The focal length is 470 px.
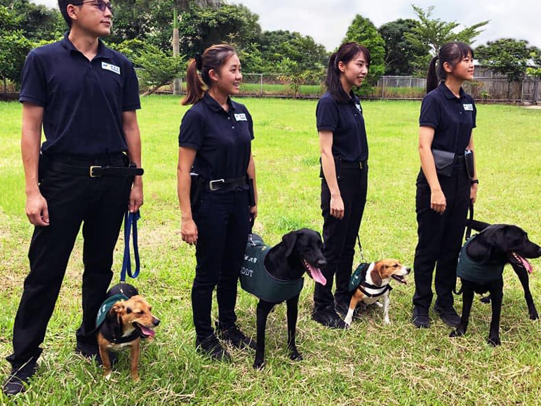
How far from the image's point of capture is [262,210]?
6.11m

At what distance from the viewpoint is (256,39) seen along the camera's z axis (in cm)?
3613

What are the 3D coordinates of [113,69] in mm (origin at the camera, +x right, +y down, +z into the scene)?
(-864, -737, 2570)

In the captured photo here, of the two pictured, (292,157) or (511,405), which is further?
(292,157)

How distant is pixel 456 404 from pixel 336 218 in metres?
1.37

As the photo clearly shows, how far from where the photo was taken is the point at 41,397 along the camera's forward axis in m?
2.50

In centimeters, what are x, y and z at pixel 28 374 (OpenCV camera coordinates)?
(-132, 93, 262)

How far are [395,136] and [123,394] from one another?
11.1 meters

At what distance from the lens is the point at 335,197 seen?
10.5 feet

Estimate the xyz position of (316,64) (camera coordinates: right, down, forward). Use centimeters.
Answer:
(291, -879, 2934)

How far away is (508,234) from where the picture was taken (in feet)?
9.78

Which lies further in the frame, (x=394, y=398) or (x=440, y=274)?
(x=440, y=274)

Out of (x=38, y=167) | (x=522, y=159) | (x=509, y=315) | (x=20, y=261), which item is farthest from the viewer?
(x=522, y=159)

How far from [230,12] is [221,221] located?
3089 cm

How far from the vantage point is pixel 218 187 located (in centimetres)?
281

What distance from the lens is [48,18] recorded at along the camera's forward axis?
30399mm

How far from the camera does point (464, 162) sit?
3340 millimetres

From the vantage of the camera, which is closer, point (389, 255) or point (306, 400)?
point (306, 400)

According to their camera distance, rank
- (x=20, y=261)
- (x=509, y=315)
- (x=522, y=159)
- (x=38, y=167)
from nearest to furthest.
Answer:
(x=38, y=167) < (x=509, y=315) < (x=20, y=261) < (x=522, y=159)

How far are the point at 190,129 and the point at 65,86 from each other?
0.69 m

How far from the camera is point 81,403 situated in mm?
2486

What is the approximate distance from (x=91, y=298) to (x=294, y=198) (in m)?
4.16

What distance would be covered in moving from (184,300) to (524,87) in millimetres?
29515
